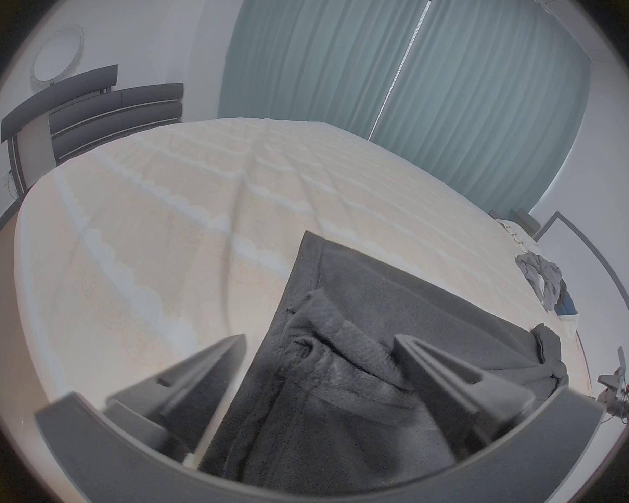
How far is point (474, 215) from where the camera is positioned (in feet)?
2.01

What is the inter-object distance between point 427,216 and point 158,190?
418mm

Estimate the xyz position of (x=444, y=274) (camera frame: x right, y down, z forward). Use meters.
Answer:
(0.161, 0.028, 0.188)

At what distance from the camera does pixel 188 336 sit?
0.240ft

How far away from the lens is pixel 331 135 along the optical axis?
0.66 metres

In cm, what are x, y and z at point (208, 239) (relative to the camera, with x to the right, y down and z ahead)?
(-7.6, -0.9, 11.6)

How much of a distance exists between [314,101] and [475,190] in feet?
5.25

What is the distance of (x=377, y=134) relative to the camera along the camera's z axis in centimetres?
125.2

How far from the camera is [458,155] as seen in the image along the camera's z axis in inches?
42.63

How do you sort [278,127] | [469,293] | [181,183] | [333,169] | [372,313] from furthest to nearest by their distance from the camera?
[278,127] → [333,169] → [469,293] → [181,183] → [372,313]

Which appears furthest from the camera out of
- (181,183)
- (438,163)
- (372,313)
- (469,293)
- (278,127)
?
(438,163)

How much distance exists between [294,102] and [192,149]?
5.280 feet

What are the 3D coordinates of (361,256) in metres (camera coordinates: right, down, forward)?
(0.036, 0.004, 0.134)

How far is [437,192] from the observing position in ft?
1.85

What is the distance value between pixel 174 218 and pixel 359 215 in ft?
0.64

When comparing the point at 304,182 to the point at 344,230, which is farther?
the point at 304,182

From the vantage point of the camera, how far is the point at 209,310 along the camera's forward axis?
0.09 metres

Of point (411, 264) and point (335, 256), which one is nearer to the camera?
point (335, 256)

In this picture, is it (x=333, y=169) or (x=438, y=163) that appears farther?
(x=438, y=163)

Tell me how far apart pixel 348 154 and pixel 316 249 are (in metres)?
0.44

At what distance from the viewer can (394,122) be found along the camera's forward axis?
1.14 metres

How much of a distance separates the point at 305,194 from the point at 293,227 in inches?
2.56

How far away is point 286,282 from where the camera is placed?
0.383 feet
